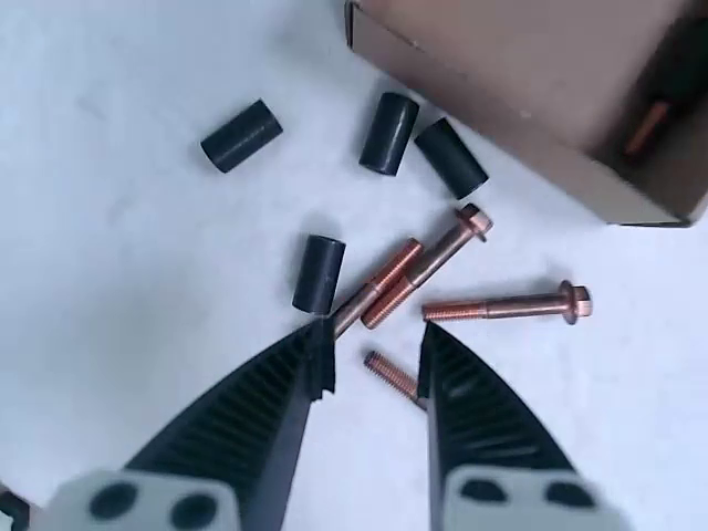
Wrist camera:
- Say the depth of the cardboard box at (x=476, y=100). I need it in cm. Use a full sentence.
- The distance from the camera to the cardboard box at (x=476, y=100) is 19.2 cm.
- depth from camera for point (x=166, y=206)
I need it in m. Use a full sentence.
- In camera coordinates, point (x=166, y=206) has a depth of 0.233 m.
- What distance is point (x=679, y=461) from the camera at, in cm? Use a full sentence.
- The distance between the lens and point (x=679, y=461) is 24.1 cm.
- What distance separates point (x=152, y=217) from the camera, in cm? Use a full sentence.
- Relative to the camera, point (x=152, y=217) sits at a depth of 23.3 cm.
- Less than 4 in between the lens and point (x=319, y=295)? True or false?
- false
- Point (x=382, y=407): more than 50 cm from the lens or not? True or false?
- false
